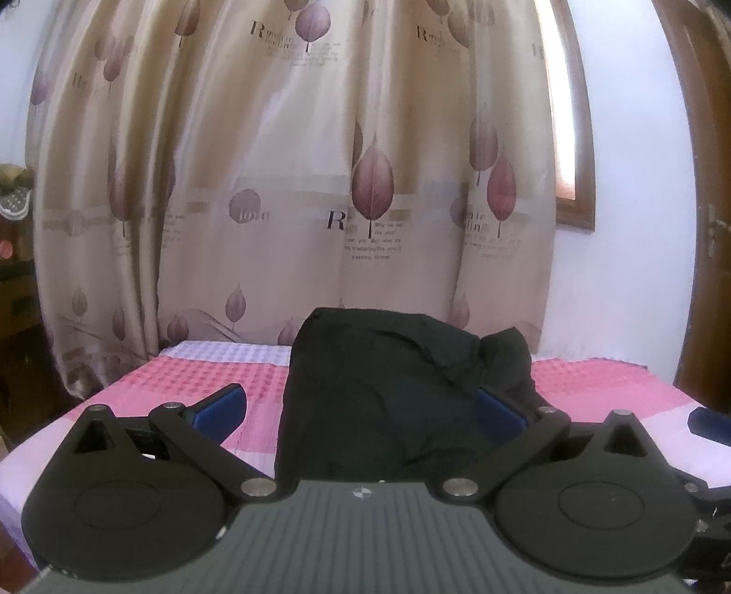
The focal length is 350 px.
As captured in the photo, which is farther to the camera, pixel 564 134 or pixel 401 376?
pixel 564 134

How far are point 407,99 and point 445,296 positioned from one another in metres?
0.443

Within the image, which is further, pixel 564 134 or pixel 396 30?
pixel 564 134

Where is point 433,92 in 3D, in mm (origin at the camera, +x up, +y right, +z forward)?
(455, 153, 654)

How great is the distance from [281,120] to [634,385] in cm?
98.7

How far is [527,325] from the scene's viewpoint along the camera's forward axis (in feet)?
2.448

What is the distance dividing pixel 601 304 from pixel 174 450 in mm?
952

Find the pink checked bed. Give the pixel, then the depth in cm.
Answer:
[190,380], 56.6 cm

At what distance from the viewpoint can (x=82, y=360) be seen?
2.457 feet

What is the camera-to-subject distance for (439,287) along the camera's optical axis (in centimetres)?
74.3

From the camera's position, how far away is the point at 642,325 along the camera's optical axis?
74.2cm

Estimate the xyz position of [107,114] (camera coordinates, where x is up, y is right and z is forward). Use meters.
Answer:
(0.440, -0.616, 0.554)

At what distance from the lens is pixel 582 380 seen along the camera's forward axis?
2.027ft

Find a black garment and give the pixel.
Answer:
[378, 399]

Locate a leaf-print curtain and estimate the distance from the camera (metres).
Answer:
(318, 181), 0.717 metres

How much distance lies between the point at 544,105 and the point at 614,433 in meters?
0.821

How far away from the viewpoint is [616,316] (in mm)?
746

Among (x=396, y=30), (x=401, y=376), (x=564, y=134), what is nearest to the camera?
(x=401, y=376)

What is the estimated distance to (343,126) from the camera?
0.666m

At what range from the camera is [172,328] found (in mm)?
748
